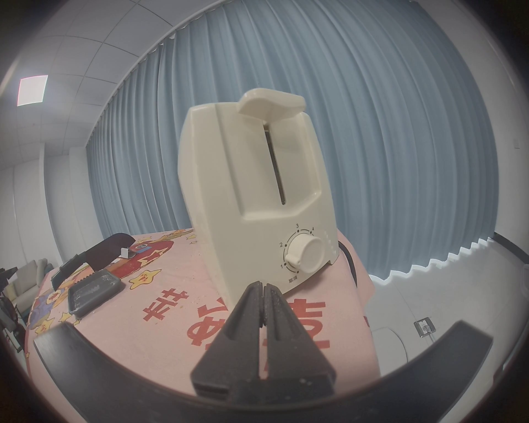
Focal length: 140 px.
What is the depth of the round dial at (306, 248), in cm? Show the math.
Real size ≈ 2.6 cm
Opposite edges: (300, 270), (311, 235)
Size in pixels = √((311 - 300)² + (270 - 235)²) = 37 px
Distance = focal length × real size / size in pixels = 140 × 2.6 / 37 = 9.8 cm
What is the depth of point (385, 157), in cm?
61.2
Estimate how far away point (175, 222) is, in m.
1.147
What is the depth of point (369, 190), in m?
0.738
